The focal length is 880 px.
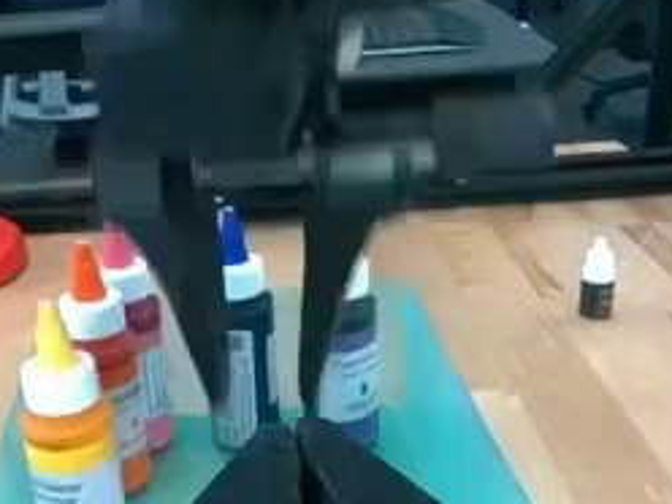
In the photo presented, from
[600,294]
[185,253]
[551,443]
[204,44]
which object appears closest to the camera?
[204,44]

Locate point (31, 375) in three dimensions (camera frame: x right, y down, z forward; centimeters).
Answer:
(-11.6, 4.7, 31.9)

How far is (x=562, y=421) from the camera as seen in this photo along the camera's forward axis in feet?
1.476

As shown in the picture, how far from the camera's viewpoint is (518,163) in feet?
0.861

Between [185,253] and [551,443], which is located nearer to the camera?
[185,253]

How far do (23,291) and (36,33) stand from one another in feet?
1.453

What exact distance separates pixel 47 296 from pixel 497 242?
33.7cm

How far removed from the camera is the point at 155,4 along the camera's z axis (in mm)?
221

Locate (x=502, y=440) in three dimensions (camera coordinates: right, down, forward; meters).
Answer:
(0.079, 0.092, 0.434)

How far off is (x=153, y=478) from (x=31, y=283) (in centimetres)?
28.3

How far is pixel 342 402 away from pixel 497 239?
31.8cm

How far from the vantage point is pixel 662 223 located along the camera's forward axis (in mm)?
709

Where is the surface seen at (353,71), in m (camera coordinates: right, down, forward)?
(0.004, -0.051, 0.257)

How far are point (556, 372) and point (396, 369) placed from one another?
0.086 metres

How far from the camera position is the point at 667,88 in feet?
2.607

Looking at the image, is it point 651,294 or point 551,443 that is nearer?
point 551,443

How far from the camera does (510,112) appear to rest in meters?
0.258

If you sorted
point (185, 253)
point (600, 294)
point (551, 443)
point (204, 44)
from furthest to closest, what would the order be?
1. point (600, 294)
2. point (551, 443)
3. point (185, 253)
4. point (204, 44)

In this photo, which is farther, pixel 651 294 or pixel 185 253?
pixel 651 294

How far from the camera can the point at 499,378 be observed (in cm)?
49.2

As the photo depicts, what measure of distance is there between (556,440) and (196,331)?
221mm

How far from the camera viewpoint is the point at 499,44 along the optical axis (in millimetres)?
269

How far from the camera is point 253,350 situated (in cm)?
39.6
